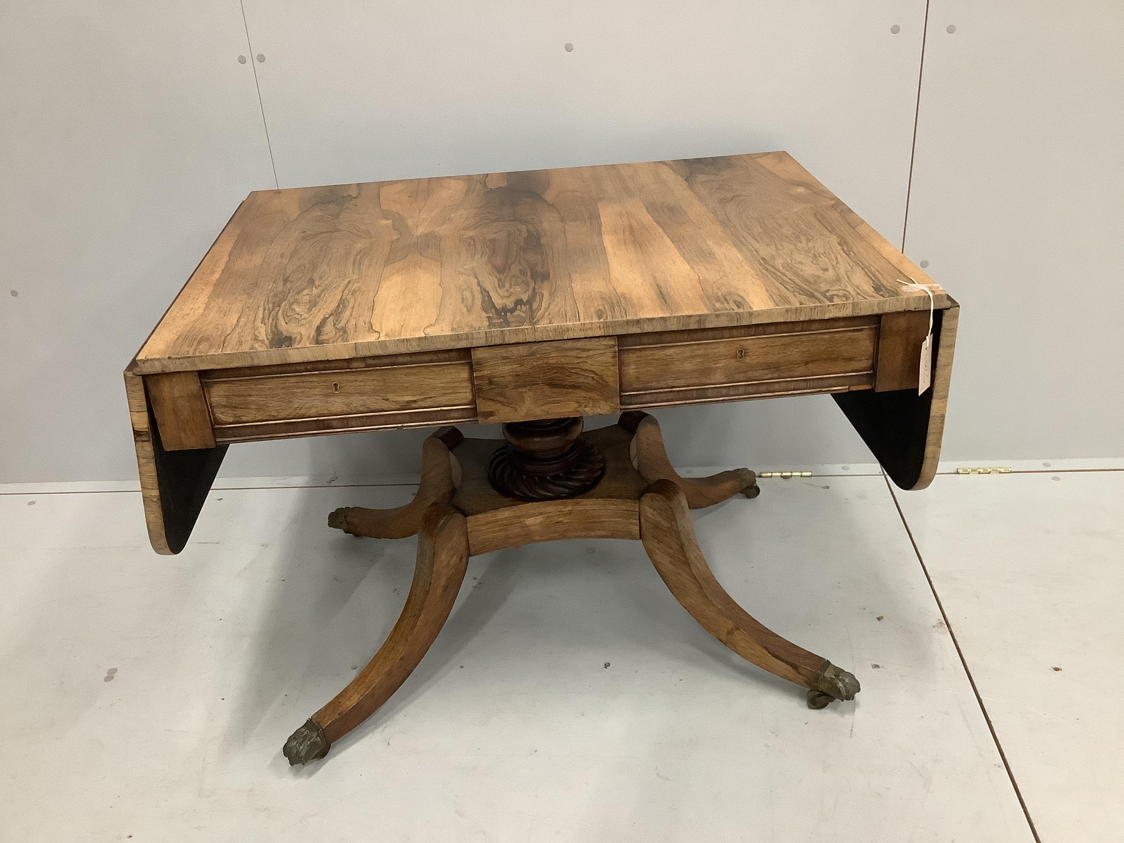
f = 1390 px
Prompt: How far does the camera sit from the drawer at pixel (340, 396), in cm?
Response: around 158.6cm

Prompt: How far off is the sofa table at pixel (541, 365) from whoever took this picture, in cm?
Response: around 157.7cm

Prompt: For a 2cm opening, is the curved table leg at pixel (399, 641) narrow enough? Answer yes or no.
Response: no

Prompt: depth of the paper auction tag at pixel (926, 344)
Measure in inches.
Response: around 62.7in

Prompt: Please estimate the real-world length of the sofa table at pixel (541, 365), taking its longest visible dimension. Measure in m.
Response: around 0.998m

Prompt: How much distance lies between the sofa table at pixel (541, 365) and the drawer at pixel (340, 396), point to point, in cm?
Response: around 23.3cm

